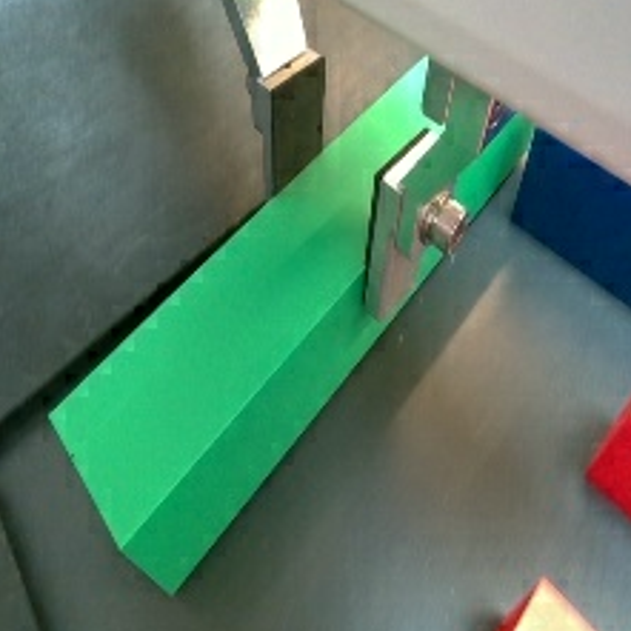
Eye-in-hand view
(1) Measure pixel (449, 478) to pixel (249, 404), straight line.
A. 1.4 cm B. 3.0 cm C. 6.5 cm
Solution: C. 6.5 cm
(2) Tell me which of pixel (541, 601) and pixel (81, 109) is more distant from the lens.
A. pixel (541, 601) B. pixel (81, 109)
Solution: B. pixel (81, 109)
(3) In terms of distance from the camera, does pixel (249, 404) exceed pixel (358, 432)?
A. No B. Yes
Solution: A. No
(4) Please tell me the depth of pixel (449, 478) as seen from the camera.
A. 28.4 cm B. 14.0 cm
Solution: B. 14.0 cm
(5) Taking depth into account, what's the distance between pixel (81, 109) and pixel (541, 601)?
A. 8.9 cm B. 38.1 cm C. 18.4 cm
Solution: C. 18.4 cm
